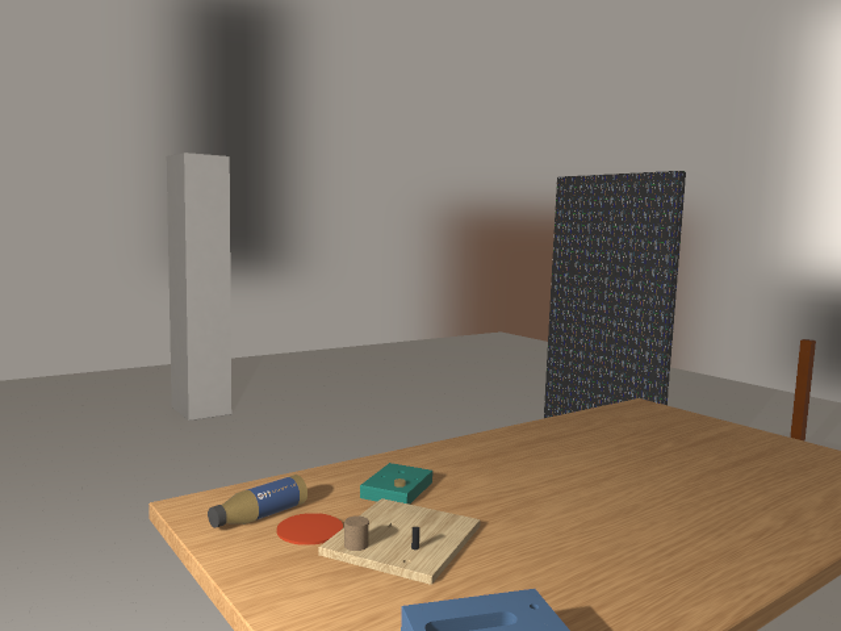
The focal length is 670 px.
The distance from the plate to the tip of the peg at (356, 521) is 1.4 in.
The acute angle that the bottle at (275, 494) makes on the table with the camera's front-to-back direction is 42 degrees.
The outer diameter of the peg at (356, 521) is 1.3 in.
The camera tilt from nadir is 82 degrees.
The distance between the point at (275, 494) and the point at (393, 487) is 7.6 in.
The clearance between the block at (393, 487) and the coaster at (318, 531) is 3.4 in.
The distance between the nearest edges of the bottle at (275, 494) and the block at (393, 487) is 3.5 in.
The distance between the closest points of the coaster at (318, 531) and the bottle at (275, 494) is 0.8 in.
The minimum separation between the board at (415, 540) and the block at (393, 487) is 0.4 in.
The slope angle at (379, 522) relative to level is 0 degrees.
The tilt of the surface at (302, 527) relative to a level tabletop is 0 degrees.
